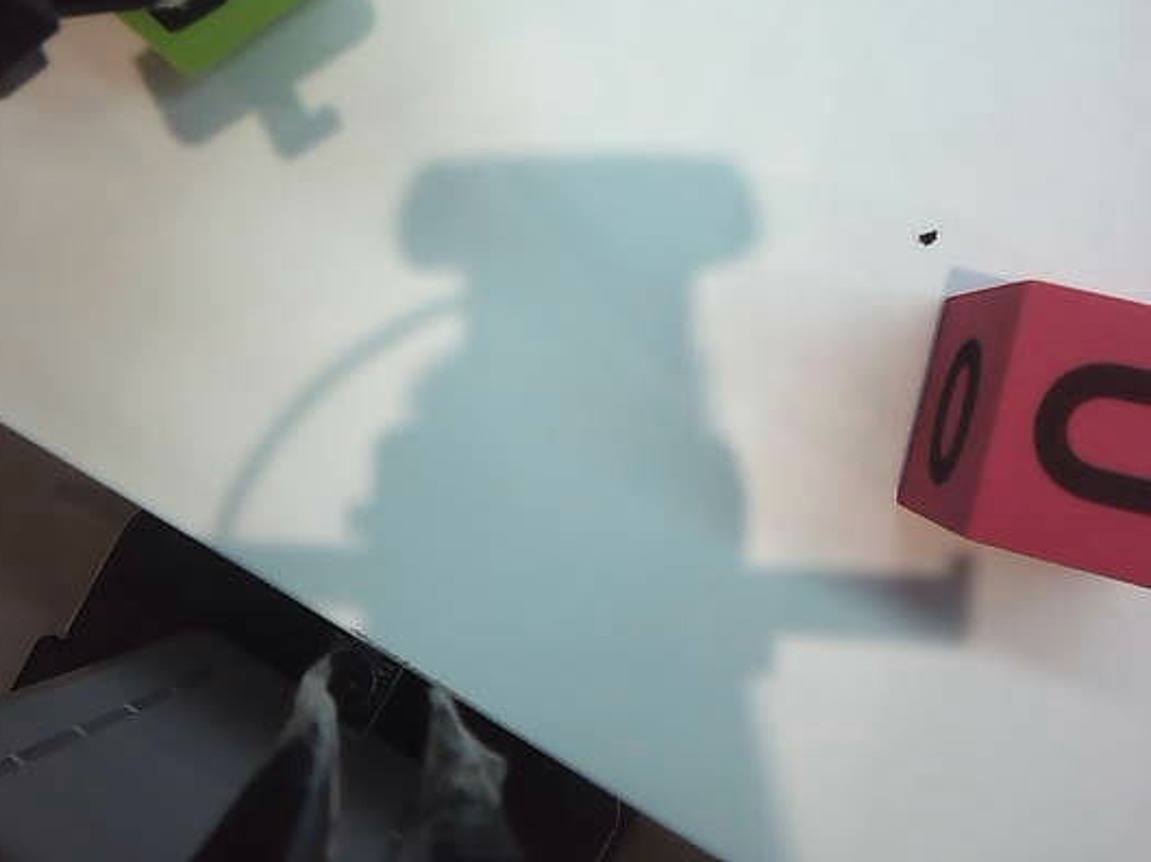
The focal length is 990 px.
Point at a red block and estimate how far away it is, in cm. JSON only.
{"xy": [1028, 460], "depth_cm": 18.3}
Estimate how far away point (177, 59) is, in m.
0.24
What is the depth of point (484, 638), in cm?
24.7
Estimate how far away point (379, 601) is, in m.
0.25
